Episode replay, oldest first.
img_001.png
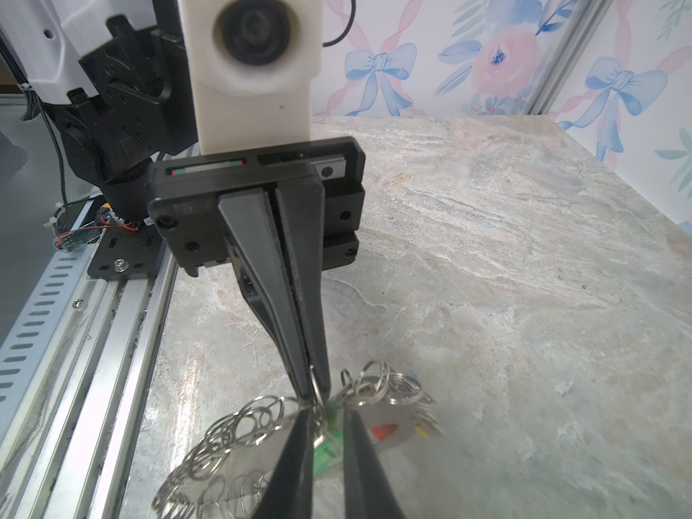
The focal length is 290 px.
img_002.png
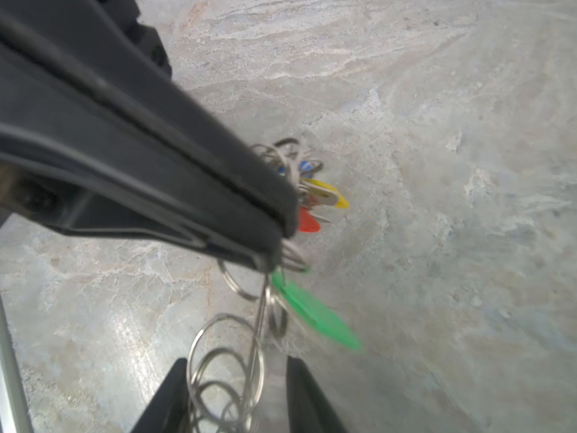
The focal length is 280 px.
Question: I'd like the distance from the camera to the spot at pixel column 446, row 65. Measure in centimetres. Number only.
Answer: 29.1

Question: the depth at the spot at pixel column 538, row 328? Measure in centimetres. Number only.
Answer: 20.4

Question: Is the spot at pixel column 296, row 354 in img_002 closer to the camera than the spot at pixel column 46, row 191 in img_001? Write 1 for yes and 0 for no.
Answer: 1

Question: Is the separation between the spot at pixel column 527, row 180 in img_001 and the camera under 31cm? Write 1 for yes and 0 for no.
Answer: 0

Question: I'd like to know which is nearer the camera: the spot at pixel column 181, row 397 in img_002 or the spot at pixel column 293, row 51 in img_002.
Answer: spot at pixel column 181, row 397 in img_002

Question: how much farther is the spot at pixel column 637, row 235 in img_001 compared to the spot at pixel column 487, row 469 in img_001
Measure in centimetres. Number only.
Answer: 20.2

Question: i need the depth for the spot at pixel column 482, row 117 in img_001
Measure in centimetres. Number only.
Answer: 63.8

